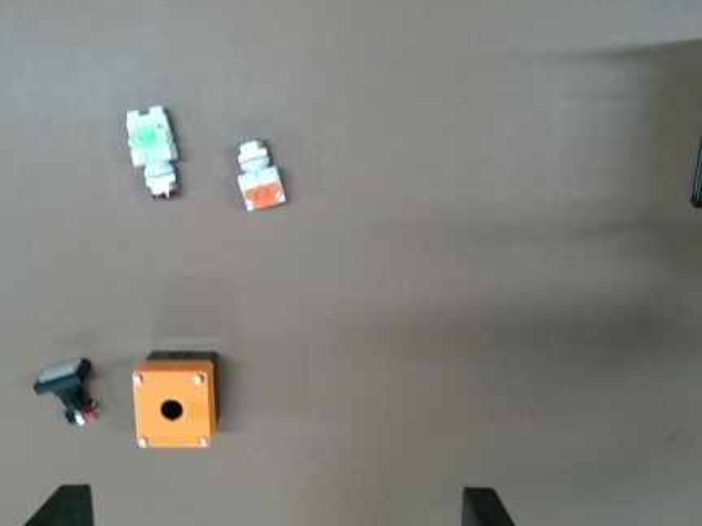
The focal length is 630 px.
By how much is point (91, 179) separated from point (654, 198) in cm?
55.0

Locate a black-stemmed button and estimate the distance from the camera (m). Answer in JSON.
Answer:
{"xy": [64, 385], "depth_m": 0.606}

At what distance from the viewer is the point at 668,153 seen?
0.627 m

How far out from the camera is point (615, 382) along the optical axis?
66.7 cm

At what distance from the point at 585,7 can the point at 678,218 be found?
22.3 cm

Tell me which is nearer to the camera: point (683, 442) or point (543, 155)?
point (543, 155)

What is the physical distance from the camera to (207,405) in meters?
0.590

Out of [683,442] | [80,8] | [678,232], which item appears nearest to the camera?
[80,8]

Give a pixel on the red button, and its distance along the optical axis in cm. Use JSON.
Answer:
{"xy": [173, 409], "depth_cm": 59.7}

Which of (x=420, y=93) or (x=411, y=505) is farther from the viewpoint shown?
(x=411, y=505)

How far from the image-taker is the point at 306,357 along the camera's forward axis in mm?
646

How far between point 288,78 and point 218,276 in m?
0.204

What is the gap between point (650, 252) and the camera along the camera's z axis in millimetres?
643

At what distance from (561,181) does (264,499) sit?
45.3cm

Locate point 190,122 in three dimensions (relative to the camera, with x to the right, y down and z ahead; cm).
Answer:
(-15.3, -13.4, 59.9)

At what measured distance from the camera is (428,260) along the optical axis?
0.634m

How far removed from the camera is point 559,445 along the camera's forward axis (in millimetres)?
677

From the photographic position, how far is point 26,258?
613 mm

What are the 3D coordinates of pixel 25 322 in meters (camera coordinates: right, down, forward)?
(-0.334, 0.061, 0.625)
